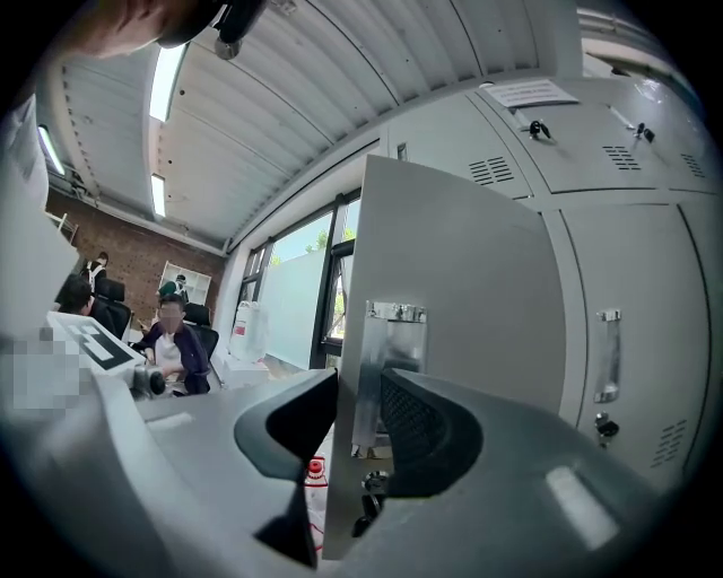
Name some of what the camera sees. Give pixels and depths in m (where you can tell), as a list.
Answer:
- door (463, 292)
- latch plate (375, 378): 0.100 m

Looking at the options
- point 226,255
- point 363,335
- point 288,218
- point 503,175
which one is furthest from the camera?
point 226,255

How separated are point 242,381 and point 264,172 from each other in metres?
2.184

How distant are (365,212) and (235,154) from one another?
2353mm

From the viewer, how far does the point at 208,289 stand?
133.87 inches

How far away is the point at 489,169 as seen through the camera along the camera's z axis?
0.714 feet

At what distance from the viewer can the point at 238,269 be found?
10.246ft

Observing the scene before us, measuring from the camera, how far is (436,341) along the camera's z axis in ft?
0.356

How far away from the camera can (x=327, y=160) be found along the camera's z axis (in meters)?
1.395

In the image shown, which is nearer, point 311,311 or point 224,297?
point 311,311

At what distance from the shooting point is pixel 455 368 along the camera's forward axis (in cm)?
10.4

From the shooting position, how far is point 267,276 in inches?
96.45

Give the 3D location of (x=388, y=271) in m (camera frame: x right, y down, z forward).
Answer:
(0.020, -0.009, 0.112)

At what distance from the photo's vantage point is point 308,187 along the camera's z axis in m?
1.660

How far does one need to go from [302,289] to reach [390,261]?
5.861 feet

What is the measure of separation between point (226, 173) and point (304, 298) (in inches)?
76.28

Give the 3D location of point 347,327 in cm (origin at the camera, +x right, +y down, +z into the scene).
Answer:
(-0.7, 2.8, 10.6)

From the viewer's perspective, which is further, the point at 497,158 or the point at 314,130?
the point at 314,130
